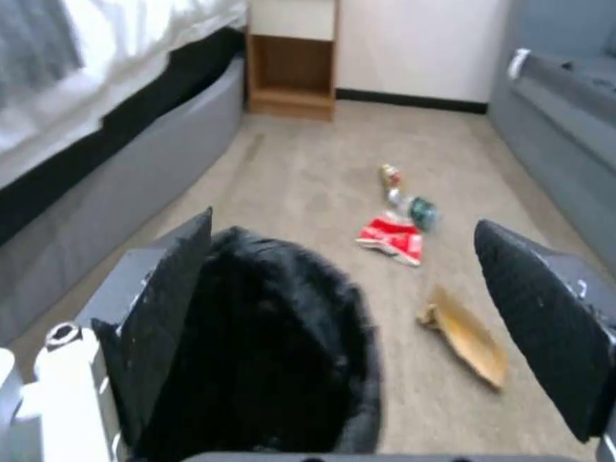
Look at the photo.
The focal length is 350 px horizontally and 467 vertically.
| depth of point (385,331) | 0.721 m |
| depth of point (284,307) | 0.418 m |
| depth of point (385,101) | 1.872 m |
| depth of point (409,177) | 1.251 m |
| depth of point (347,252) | 0.913 m |
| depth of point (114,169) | 0.812 m |
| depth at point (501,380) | 0.613 m |
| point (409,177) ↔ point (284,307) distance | 0.950 m |
